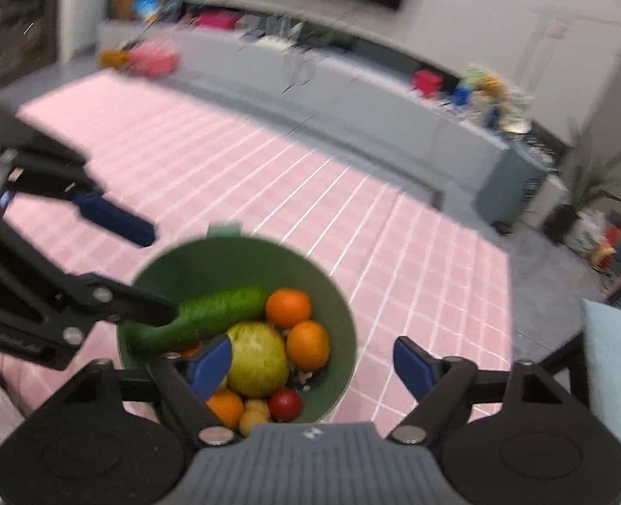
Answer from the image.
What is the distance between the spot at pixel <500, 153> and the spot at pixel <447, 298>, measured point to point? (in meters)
Roughly 1.379 meters in a straight line.
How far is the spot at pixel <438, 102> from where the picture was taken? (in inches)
Its depth is about 61.4 inches.
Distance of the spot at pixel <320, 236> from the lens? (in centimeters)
46.7 centimeters, roughly.
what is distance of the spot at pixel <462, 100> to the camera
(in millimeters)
It's 1559 millimeters away.
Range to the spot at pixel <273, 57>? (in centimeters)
The depth is 161.9 centimeters.
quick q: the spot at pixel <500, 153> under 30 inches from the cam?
No.
